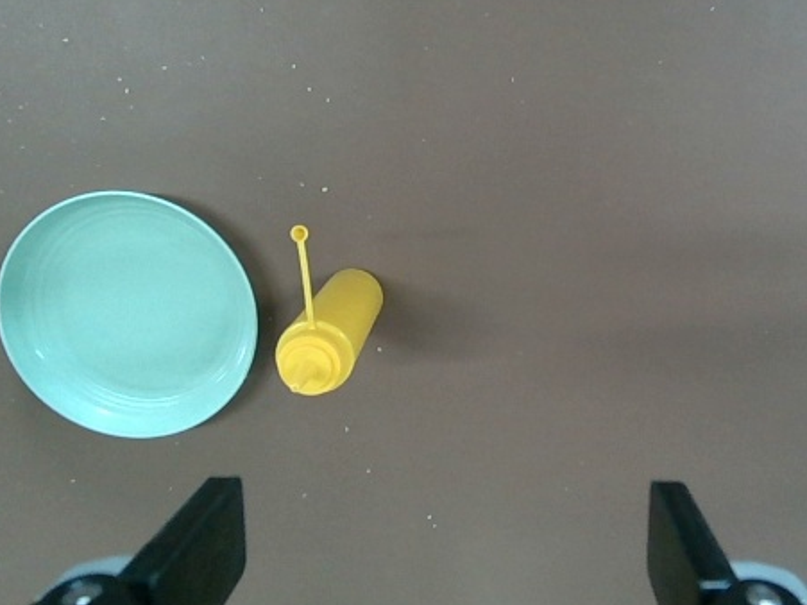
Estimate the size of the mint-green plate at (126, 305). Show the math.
Real size ≈ 19.7 cm
Edges: (33, 221), (219, 407)
Size in pixels = √((219 - 33)² + (407 - 221)²) = 263 px
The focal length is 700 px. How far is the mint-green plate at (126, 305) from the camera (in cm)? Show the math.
Distance = focal length × real size / size in pixels = 700 × 19.7 / 263 = 52.4 cm
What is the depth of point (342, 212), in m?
0.545
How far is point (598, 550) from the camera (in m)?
0.610
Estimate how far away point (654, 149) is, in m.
0.543
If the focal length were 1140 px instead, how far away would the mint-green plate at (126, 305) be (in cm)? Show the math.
Distance = focal length × real size / size in pixels = 1140 × 19.7 / 263 = 85.4 cm
